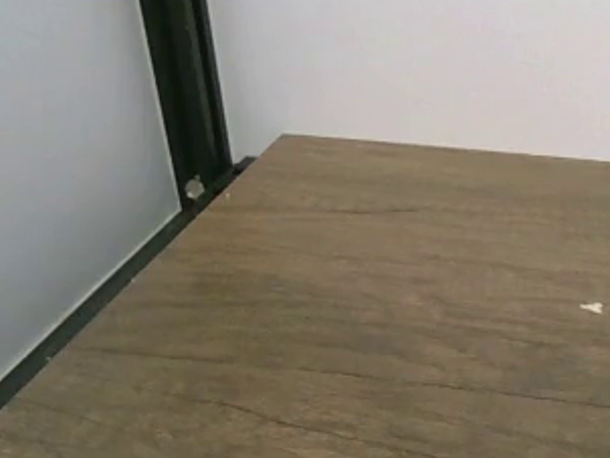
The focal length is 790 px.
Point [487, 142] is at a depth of 19.4 inches.
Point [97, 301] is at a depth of 17.2 inches.
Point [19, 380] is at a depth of 15.9 inches.
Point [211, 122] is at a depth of 21.4 inches.
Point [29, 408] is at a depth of 12.3 inches.
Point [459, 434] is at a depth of 10.7 inches.
